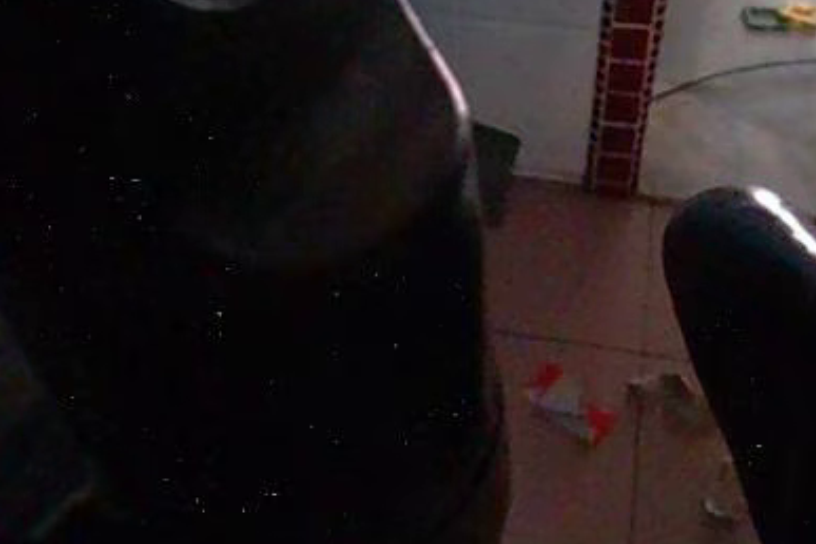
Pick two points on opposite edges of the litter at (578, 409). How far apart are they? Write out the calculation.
True span ~ 10.0 cm
Edges: (533, 378), (609, 431)
Span in pixels = sqrt((609 - 533)**2 + (431 - 378)**2) = 93 px
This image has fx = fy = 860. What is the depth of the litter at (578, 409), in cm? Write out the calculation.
Distance = focal length * true span / span in pixels = 860 * 10.0 / 93 = 92.5 cm
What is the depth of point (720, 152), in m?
1.23
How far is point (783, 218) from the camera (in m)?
0.09
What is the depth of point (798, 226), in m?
0.09
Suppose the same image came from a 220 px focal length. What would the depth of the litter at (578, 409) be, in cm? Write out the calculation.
Distance = focal length * true span / span in pixels = 220 * 10.0 / 93 = 23.7 cm
